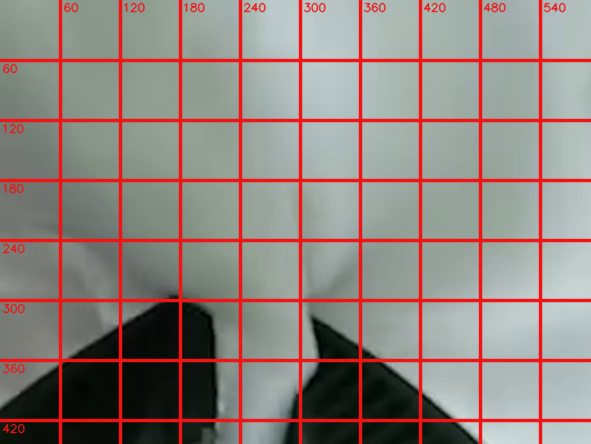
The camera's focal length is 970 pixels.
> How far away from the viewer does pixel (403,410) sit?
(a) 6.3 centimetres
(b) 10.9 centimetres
b
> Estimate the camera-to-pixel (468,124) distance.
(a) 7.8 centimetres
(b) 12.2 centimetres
b
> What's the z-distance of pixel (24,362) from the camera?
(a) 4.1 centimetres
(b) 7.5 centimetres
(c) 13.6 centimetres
c
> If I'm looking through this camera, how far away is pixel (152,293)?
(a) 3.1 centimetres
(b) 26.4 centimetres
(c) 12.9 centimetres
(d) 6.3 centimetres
c
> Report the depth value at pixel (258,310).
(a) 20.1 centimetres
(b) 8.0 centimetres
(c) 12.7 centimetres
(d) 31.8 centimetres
c
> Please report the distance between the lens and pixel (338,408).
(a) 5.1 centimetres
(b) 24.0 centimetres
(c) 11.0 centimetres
c
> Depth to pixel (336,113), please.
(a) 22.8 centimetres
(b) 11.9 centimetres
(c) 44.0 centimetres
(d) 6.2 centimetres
b
